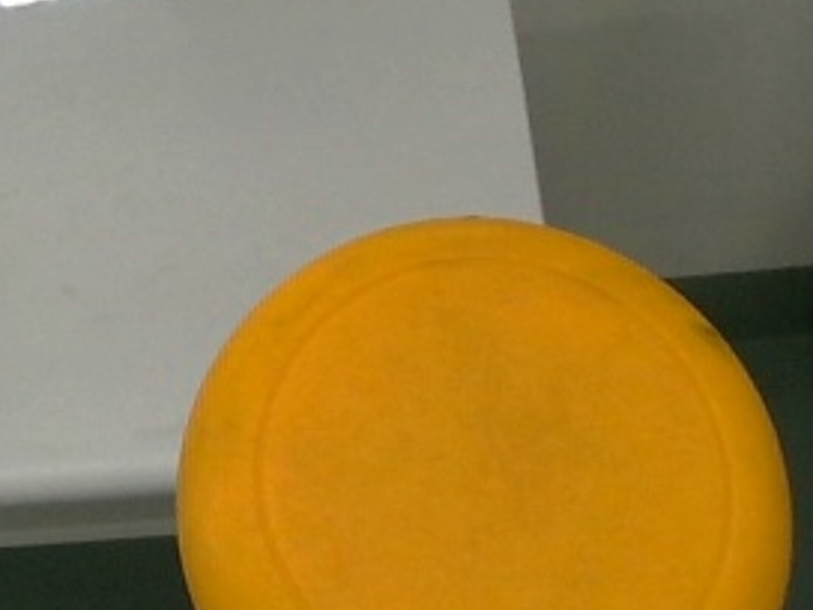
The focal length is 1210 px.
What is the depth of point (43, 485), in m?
0.545
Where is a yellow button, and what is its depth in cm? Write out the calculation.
Position in the image: (485, 521)
Endpoints: (180, 517), (787, 517)
Apparent size = 787 - 180 = 607 px
Real size ~ 3.7 cm
Depth = focal length * real size / apparent size = 1210 * 3.7 / 607 = 7.4 cm
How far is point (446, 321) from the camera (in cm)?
7.6
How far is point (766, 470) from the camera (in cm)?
7.4
